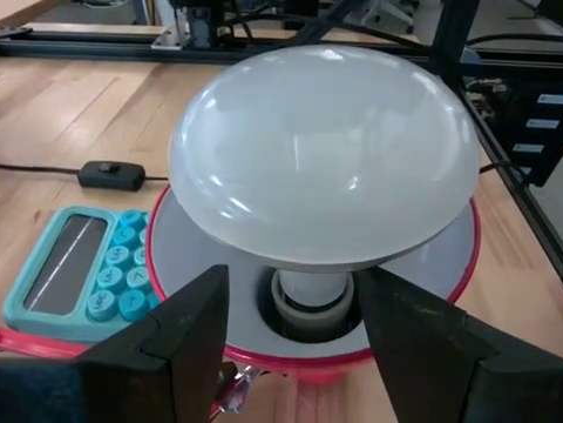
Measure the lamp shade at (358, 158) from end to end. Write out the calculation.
Actual span ≈ 8.9 cm
Endpoints: (170, 158), (477, 158)
Span in the image = 477 - 170 = 307 px
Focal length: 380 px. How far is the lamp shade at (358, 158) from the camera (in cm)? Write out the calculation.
Distance from the camera = focal length · actual span / span in the image = 380 · 8.9 / 307 = 11.0 cm
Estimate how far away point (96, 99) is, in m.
0.508
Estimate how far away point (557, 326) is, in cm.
25.7
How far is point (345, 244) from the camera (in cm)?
9.6
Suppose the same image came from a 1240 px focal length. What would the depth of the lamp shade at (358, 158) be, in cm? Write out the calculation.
Distance from the camera = focal length · actual span / span in the image = 1240 · 8.9 / 307 = 35.9 cm
